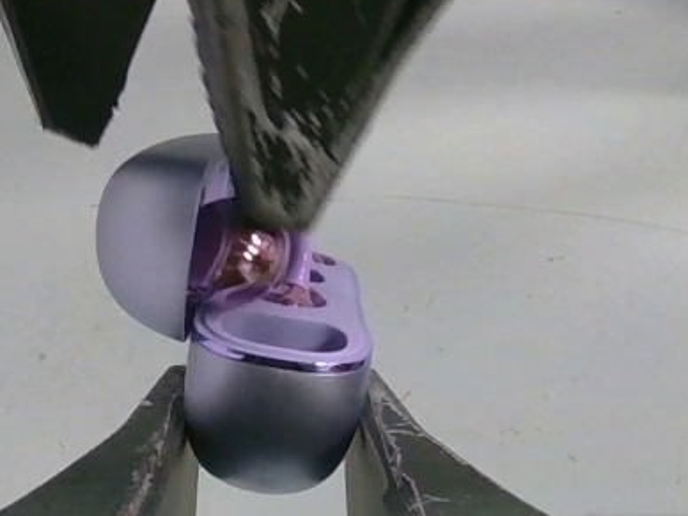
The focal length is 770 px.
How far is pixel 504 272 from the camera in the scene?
1.377 feet

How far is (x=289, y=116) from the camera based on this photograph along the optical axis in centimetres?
10.1

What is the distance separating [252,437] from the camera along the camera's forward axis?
0.11 m

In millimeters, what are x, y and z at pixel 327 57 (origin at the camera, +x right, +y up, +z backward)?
(-2, 26, -101)

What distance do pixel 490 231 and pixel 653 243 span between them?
84 millimetres

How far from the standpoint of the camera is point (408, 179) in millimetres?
458

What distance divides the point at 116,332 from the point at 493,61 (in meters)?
0.29

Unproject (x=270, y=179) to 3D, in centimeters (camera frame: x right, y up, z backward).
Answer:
(-1.0, 1.0, -10.3)

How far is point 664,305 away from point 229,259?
0.34 metres

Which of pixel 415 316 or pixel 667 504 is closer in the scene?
pixel 667 504

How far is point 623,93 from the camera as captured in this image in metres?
0.47

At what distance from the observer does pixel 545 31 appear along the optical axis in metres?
0.50

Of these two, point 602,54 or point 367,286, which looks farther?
point 602,54

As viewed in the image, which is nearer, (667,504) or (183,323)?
(183,323)

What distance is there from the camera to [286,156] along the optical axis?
103 mm

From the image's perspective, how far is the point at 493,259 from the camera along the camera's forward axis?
424 millimetres

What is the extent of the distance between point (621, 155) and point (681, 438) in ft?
0.54
